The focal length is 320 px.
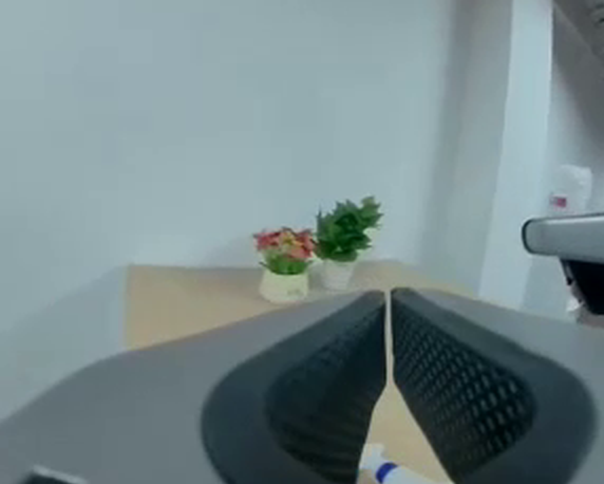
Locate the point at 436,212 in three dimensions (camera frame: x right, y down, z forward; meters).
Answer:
(0.776, -0.145, 1.775)

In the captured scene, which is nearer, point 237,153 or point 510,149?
point 237,153

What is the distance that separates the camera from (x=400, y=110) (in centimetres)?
145.3

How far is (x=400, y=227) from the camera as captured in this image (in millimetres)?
1664

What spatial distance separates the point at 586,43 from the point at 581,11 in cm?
39.0

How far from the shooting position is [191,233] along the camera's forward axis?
1.176 meters

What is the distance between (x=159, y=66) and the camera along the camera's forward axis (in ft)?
3.201

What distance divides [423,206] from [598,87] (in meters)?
3.564

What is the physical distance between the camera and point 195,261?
3.953 ft

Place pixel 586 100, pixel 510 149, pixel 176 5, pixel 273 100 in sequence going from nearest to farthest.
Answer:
pixel 176 5
pixel 273 100
pixel 510 149
pixel 586 100

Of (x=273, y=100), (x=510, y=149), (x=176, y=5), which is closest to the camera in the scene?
(x=176, y=5)

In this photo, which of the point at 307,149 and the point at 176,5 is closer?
the point at 176,5

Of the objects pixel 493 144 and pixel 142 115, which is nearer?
pixel 142 115

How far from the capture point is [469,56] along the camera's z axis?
156.8cm

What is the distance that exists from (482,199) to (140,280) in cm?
166.3

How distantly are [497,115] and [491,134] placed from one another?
12.1 cm

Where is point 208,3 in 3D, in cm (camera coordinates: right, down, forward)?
(-39.5, -81.6, 95.3)

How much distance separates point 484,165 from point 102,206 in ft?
5.969

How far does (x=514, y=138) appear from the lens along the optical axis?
151.0 cm

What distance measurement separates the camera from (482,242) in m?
1.660

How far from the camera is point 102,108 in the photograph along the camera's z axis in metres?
0.954

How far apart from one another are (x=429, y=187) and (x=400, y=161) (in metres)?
0.288

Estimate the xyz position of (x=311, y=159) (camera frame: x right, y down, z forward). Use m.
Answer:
(0.032, -0.339, 1.319)
